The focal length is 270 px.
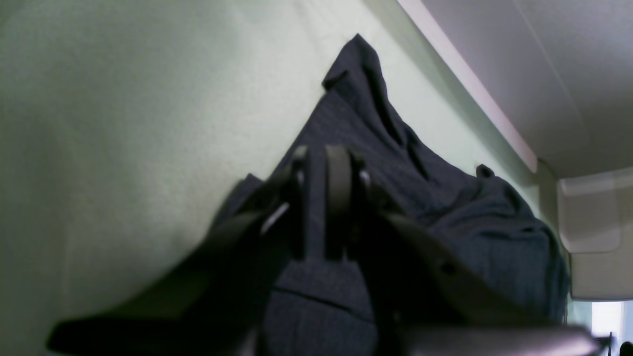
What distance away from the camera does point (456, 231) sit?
349 millimetres

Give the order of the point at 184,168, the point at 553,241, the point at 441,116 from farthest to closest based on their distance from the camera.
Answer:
the point at 553,241 > the point at 441,116 > the point at 184,168

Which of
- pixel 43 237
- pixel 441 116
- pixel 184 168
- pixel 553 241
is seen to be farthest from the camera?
pixel 553 241

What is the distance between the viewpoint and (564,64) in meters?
0.441

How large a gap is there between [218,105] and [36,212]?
128mm

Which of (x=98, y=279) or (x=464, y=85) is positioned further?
(x=464, y=85)

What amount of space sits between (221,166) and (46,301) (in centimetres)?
12.2

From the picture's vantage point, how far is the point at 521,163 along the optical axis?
549 millimetres

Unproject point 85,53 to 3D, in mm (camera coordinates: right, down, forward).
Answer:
(-154, -83, 173)

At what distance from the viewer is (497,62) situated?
0.472 meters

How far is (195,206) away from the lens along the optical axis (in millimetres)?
191

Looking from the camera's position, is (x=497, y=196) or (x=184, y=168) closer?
(x=184, y=168)

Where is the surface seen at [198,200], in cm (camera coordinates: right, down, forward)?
(-8.9, 1.4, 19.3)

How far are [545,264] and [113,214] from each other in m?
0.652

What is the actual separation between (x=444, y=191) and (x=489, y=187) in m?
0.106

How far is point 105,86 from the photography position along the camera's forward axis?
17.5 cm

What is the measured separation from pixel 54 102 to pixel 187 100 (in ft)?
0.247

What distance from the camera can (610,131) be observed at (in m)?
0.511

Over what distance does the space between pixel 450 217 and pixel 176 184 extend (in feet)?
1.020

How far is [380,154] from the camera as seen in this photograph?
30.9 cm

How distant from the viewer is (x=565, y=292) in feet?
1.744

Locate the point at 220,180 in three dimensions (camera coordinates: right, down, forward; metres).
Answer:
(-0.077, 0.000, 0.204)

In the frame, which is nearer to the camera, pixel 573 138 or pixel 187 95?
pixel 187 95
